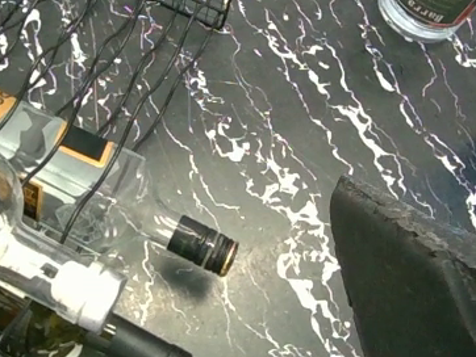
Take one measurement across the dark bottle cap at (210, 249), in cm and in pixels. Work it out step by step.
True span ≈ 4.7 cm
Edge pixels: (174, 231), (233, 260)
Apparent span = √((233 - 174)² + (260 - 231)²) = 66 px
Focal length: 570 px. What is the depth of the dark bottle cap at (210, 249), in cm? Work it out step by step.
Distance = focal length × true span / apparent span = 570 × 4.7 / 66 = 40.6 cm
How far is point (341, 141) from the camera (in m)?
0.54
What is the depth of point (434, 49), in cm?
61.0
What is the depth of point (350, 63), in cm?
59.0
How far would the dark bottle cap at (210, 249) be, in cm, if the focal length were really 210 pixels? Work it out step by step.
Distance = focal length × true span / apparent span = 210 × 4.7 / 66 = 15.0 cm
